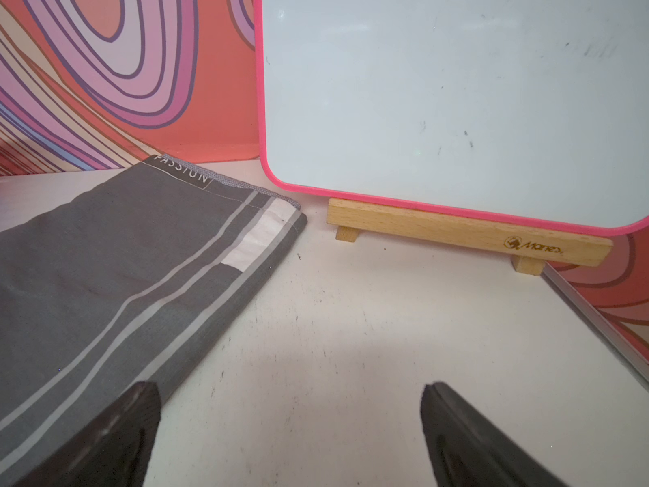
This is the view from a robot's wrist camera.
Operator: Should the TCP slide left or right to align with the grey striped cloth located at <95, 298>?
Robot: Left
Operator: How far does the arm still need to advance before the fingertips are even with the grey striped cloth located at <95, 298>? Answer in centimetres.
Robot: ~9.7 centimetres
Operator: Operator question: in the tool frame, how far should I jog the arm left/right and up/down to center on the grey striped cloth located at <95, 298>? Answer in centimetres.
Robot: Left 14.7 centimetres; down 3.4 centimetres
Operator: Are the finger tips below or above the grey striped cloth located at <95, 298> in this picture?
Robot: Below
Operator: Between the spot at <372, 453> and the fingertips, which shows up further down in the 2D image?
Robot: The spot at <372, 453>
